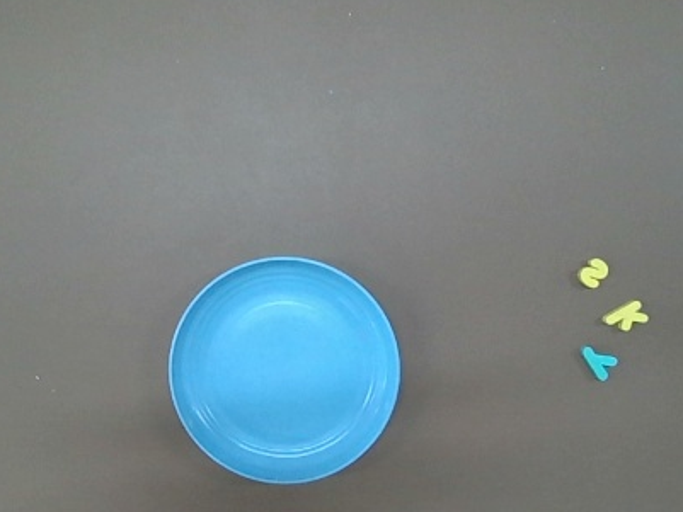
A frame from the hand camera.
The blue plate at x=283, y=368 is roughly 19.7 cm across.
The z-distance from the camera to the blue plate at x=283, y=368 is 58.3 cm.
